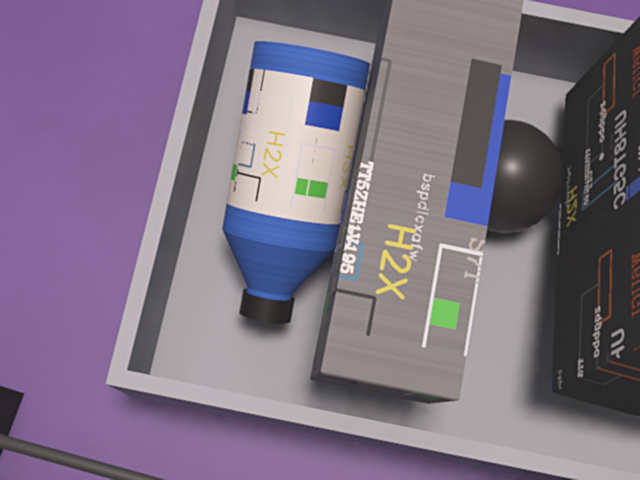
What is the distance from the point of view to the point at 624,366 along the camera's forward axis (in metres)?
0.431

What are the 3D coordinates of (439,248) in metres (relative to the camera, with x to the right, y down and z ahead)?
(0.057, 0.004, 0.442)

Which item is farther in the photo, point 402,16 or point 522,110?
point 522,110

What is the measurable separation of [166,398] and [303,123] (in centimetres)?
16.1

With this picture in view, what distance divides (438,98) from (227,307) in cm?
18.5

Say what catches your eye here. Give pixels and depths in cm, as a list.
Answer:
- box (419, 200): 44.5 cm

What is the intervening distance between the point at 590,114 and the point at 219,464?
293mm

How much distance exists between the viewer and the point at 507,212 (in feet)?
1.699

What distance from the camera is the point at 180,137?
50.0 cm

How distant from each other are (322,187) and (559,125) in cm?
18.8

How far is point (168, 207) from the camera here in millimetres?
493

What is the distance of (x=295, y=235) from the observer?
485 millimetres

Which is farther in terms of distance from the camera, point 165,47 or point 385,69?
point 165,47

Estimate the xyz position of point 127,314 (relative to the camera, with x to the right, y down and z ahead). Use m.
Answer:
(-0.100, 0.039, 0.475)

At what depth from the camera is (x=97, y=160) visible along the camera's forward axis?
0.574 m

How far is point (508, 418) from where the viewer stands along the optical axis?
1.772 ft

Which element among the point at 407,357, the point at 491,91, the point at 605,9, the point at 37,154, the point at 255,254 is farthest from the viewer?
the point at 605,9

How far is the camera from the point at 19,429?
0.531 m
